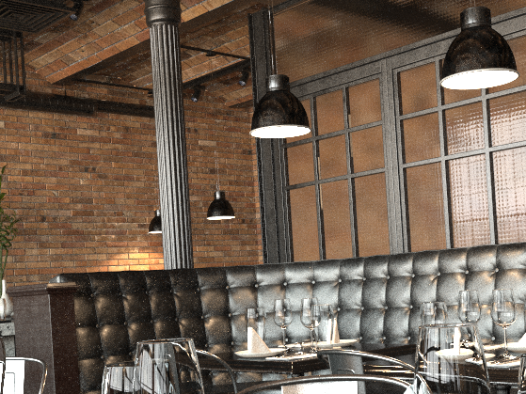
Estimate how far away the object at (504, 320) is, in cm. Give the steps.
Edges: (503, 289), (503, 362)
Physical size ≈ 26.1 cm
Size in the image = 362 − 289 = 73 px
Focal length ≈ 830 px
Depth = focal length × physical size ÷ size in the image = 830 × 26.1 ÷ 73 = 296.8 cm
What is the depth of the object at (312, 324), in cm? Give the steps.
Edges: (312, 297), (312, 351)
Physical size ≈ 23.7 cm
Size in the image = 351 − 297 = 54 px
Depth = focal length × physical size ÷ size in the image = 830 × 23.7 ÷ 54 = 364.3 cm
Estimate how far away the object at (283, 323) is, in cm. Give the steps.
Edges: (282, 299), (282, 345)
Physical size ≈ 21.7 cm
Size in the image = 345 − 299 = 46 px
Depth = focal length × physical size ÷ size in the image = 830 × 21.7 ÷ 46 = 391.5 cm
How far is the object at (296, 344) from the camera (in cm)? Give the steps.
Edges: (280, 345), (316, 344)
Physical size ≈ 18.2 cm
Size in the image = √((316 − 280)² + (345 − 344)²) = 36 px
Depth = focal length × physical size ÷ size in the image = 830 × 18.2 ÷ 36 = 419.6 cm
